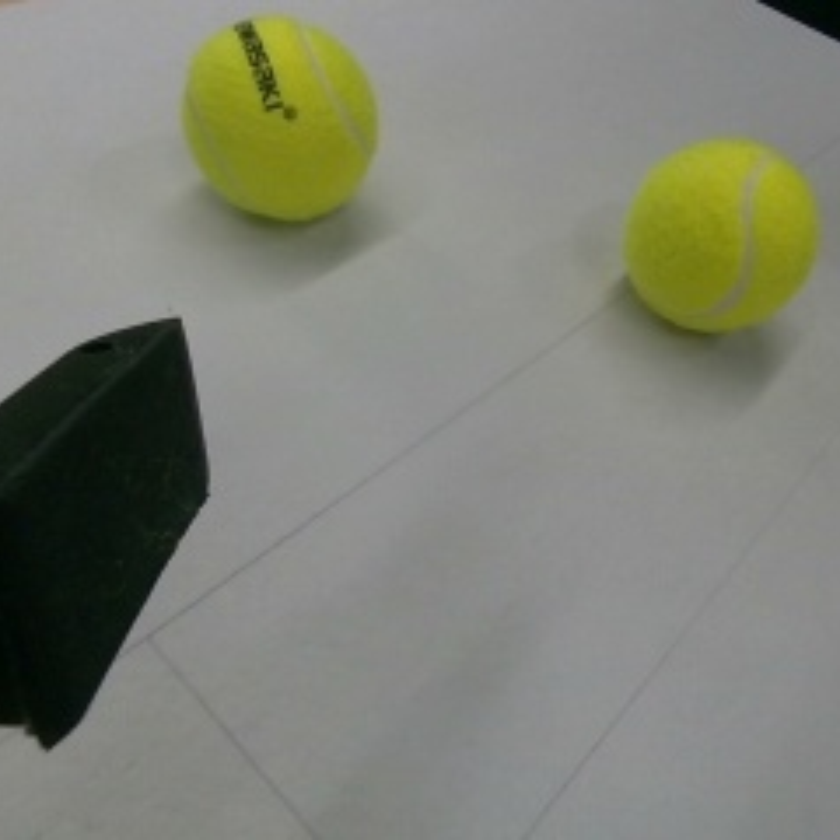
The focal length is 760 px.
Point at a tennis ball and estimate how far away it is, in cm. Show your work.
Pixel: (278, 96)
Edge pixels: (183, 119), (376, 119)
Apparent size = 376 - 183 = 193 px
Physical size ≈ 6.2 cm
Depth = focal length * physical size / apparent size = 760 * 6.2 / 193 = 24.4 cm
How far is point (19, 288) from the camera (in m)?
0.237
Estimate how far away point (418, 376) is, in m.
0.245
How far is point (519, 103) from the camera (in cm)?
37.3
